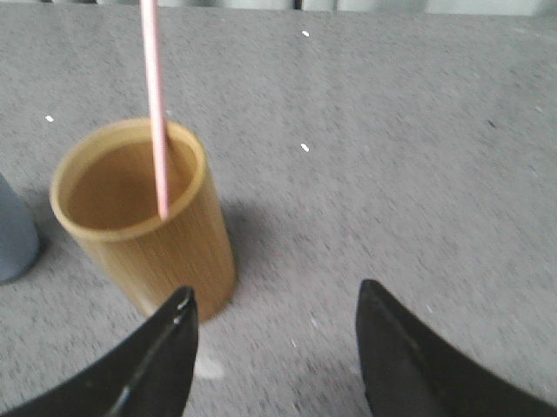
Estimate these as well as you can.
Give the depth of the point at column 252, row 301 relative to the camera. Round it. 0.32 meters
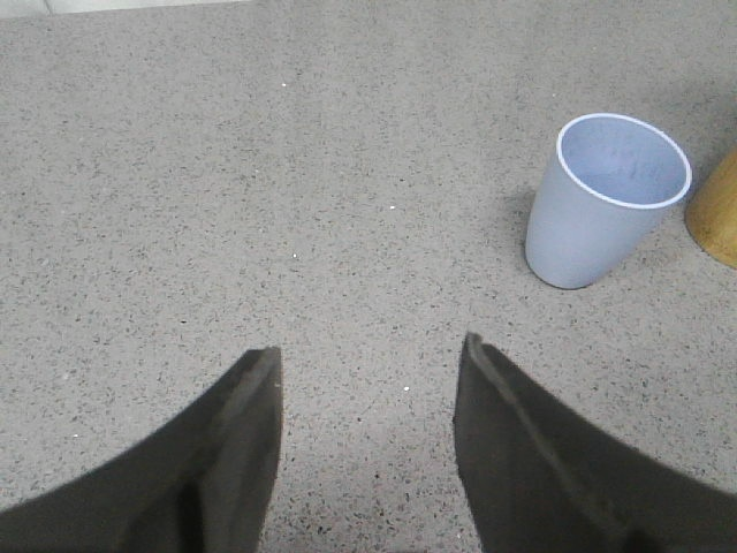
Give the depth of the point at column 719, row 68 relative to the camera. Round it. 0.58 meters
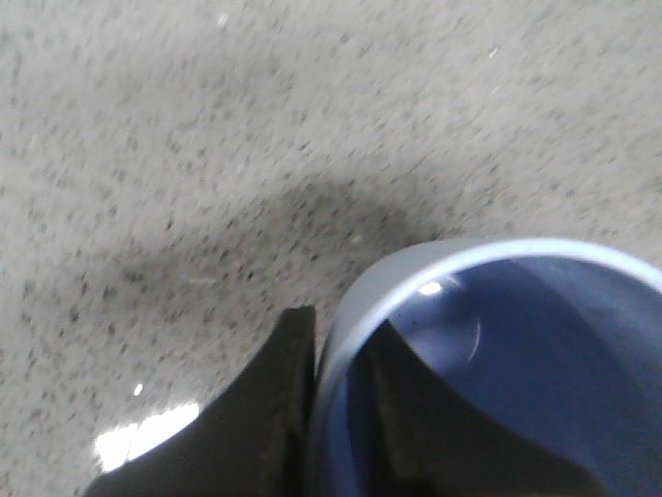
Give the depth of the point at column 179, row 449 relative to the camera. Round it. 0.07 meters
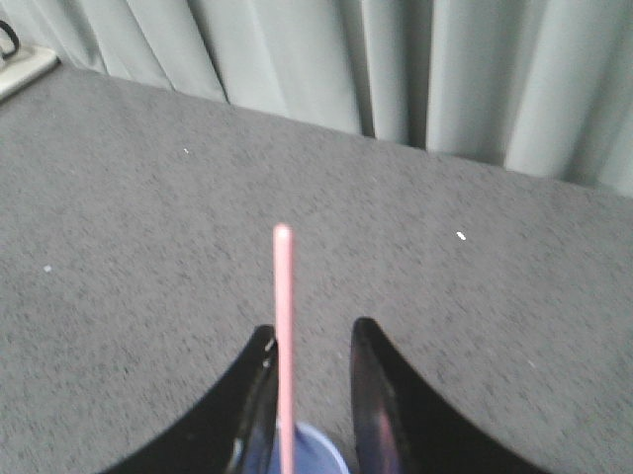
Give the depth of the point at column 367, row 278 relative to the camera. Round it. 0.42 meters
